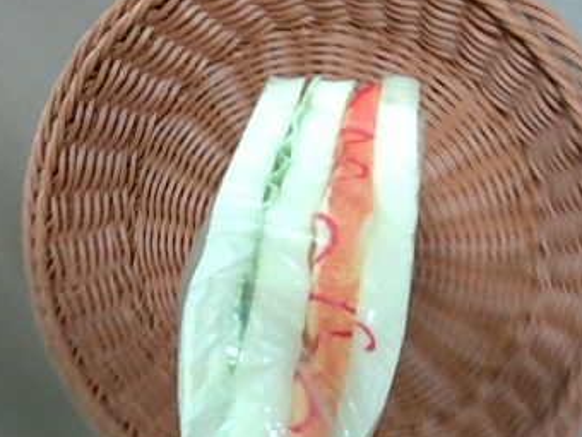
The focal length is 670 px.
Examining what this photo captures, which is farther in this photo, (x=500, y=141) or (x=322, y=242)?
(x=500, y=141)

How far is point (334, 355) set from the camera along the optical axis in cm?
14.2

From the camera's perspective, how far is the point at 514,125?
1.034 feet

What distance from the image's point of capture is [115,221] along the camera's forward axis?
370 mm

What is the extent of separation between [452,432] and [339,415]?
214mm

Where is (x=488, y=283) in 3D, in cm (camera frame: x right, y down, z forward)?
(9.9, 3.3, 32.6)

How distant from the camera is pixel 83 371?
346mm

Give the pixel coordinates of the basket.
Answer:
(505, 232)

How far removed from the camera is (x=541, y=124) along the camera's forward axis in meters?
0.298

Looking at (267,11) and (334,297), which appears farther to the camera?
(267,11)

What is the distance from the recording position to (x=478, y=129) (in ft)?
1.053

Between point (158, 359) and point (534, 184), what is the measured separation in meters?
0.220

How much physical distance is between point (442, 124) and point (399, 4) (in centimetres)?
5.9

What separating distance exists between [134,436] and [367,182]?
0.777 ft

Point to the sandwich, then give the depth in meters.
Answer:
(303, 316), 0.145 meters

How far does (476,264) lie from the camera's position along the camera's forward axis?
0.326 metres

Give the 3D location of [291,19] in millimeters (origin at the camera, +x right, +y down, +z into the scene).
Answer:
(1, -98, 338)

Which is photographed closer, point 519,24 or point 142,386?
point 519,24

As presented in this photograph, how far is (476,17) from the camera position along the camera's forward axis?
28.7 cm
